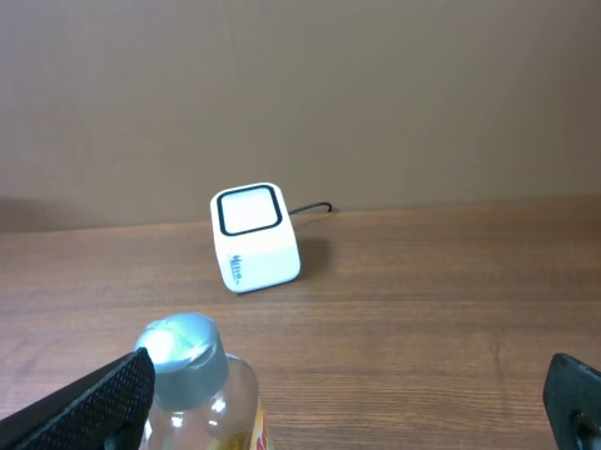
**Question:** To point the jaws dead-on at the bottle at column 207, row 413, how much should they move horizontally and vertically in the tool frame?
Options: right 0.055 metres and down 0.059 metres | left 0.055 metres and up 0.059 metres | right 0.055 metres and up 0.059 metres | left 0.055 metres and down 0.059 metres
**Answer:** left 0.055 metres and down 0.059 metres

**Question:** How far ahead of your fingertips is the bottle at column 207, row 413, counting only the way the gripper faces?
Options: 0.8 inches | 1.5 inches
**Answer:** 1.5 inches

